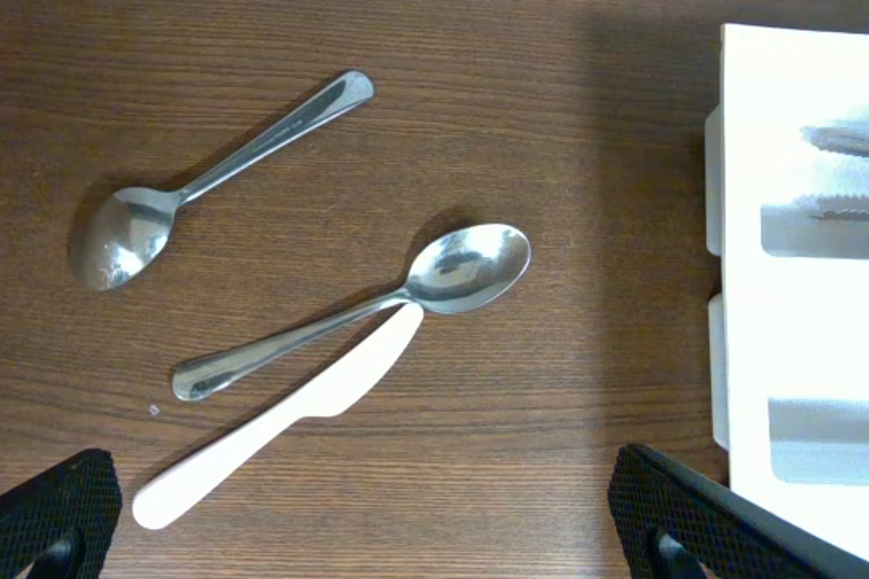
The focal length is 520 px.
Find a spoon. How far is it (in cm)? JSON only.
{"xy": [469, 266], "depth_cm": 27.8}
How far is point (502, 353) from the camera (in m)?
0.279
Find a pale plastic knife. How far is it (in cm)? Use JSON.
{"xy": [182, 484], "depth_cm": 26.3}
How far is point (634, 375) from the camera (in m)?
0.281
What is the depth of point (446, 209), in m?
0.286
